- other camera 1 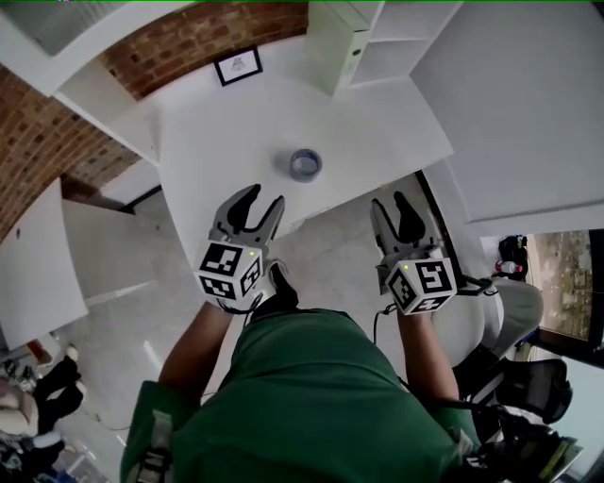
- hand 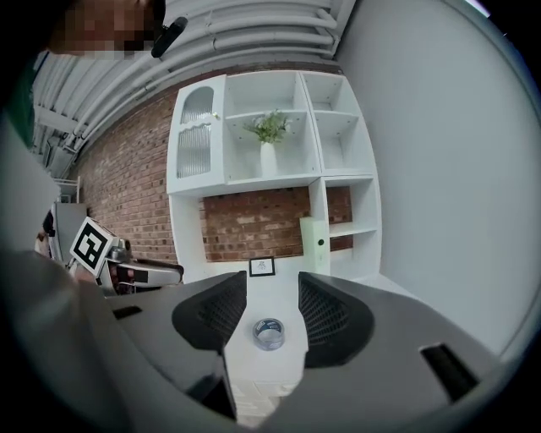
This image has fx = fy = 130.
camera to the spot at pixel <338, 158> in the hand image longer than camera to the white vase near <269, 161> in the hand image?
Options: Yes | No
Yes
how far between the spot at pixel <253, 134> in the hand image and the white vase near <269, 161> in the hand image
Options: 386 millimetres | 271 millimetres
271 millimetres
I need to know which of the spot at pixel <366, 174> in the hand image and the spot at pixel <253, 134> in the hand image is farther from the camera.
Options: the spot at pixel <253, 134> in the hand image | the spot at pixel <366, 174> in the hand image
the spot at pixel <253, 134> in the hand image
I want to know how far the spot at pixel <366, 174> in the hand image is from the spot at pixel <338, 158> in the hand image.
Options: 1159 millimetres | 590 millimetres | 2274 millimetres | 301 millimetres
301 millimetres
